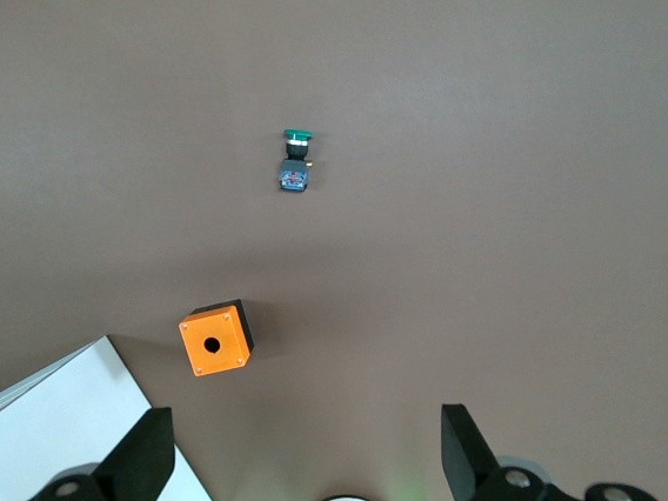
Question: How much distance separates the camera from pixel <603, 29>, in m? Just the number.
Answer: 0.575

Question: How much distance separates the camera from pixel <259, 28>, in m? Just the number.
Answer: 0.590

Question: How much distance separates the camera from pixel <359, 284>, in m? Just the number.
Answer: 0.650

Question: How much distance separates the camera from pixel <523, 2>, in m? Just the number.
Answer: 0.573

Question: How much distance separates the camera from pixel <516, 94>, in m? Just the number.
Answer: 0.595

